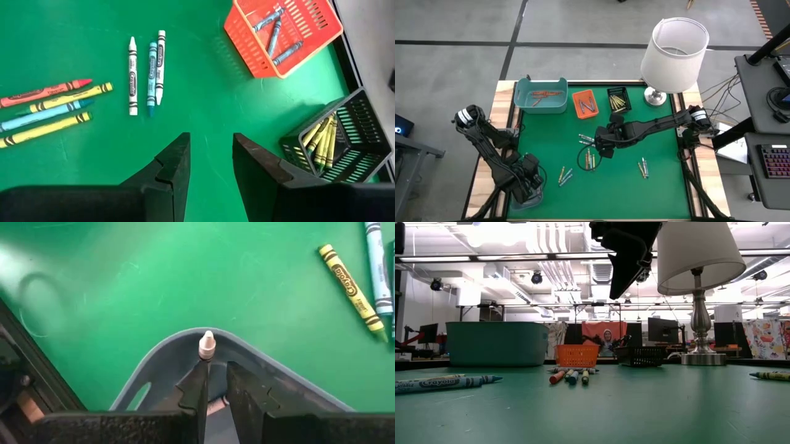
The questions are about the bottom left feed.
Question: Of the surface at <356, 363> and the pale crayon at <206, 343>, which has the smaller depth?
Answer: The pale crayon at <206, 343> is the nearer one.

Question: what is distance between the surface at <204, 369> and the surface at <222, 420>
Roughly is fine.
Answer: About 0.09m apart.

Question: Need the farther of the surface at <361, 308> and the surface at <204, 369> from the camera.
Answer: It would be the surface at <361, 308>.

Question: Compute the depth of the surface at <214, 257> in camera coordinates. Roughly is fine.
Answer: I'd say 0.18m.

Question: Give the 3D distance separating the surface at <232, 333> and the pale crayon at <206, 343>. Roughly is fine.
Answer: That's roughly 0.08m.

Question: Does the surface at <222, 420> sit beyond the 0.07m mark from the camera?
Answer: yes

Question: What distance separates the surface at <17, 291> from the surface at <214, 257>? Roughly is fine.
Answer: ~0.20m

Question: Out of the surface at <17, 291> and the surface at <232, 333>, which is closer in?
Answer: The surface at <232, 333>, it seems.

